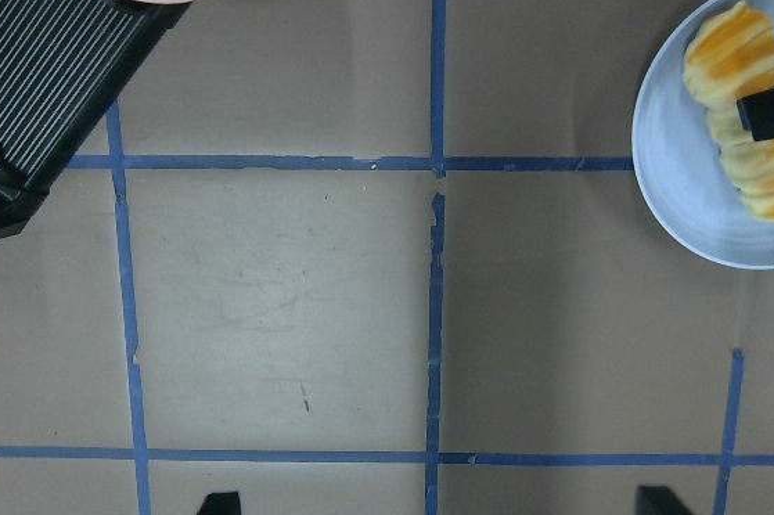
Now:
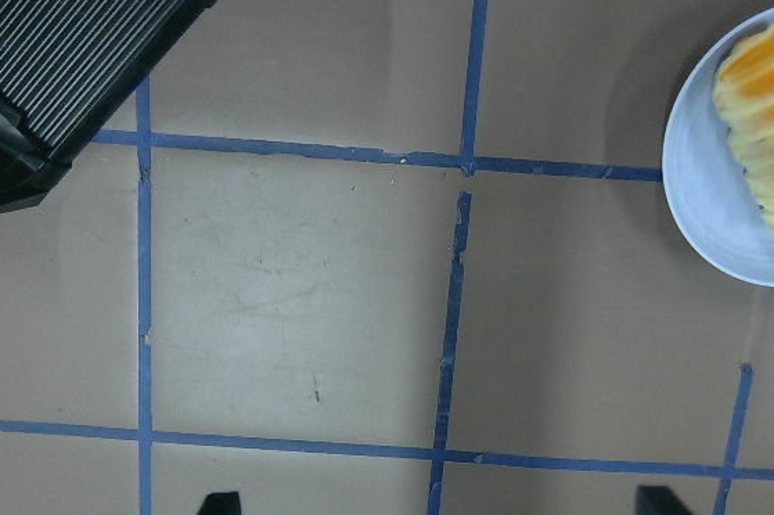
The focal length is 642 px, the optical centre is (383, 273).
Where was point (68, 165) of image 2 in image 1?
[45, 192]
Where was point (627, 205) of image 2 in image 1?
[603, 196]
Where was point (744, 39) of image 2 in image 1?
[710, 18]
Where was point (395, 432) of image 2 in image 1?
[386, 437]
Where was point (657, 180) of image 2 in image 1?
[629, 169]
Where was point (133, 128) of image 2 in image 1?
[106, 151]
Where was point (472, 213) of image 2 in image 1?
[447, 214]
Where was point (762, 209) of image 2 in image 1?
[739, 191]
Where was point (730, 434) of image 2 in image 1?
[726, 420]
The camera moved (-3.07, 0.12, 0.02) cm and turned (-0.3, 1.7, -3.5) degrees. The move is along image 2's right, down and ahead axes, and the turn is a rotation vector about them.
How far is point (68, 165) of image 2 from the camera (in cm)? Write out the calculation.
Same point in image 1: (45, 192)
Lens distortion: small
With the camera's turn undone = (45, 192) rotated by (0.3, -1.7, 3.5) degrees = (26, 166)
Parallax in x = 26 - 68 = -42 px
Pixels from centre = 26 - 383 = -357 px
Depth = (focal length * move right - pixels from centre * move ahead) / parallax = (642 * (-3.07) - (-357) * 0.02) / (-42) = (-1970.94 - (-7.14)) / (-42) = -1963.8 / (-42) = 46.8 cm
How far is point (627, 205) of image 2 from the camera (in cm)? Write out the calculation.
Same point in image 1: (603, 196)
Lens distortion: small
With the camera's turn undone = (603, 196) rotated by (0.3, -1.7, 3.5) degrees = (586, 206)
Parallax in x = 586 - 627 = -41 px
Pixels from centre = 586 - 383 = 203 px
Depth = (focal length * move right - pixels from centre * move ahead) / parallax = (642 * (-3.07) - 203 * 0.02) / (-41) = (-1970.94 - 4.06) / (-41) = -1975 / (-41) = 48.2 cm
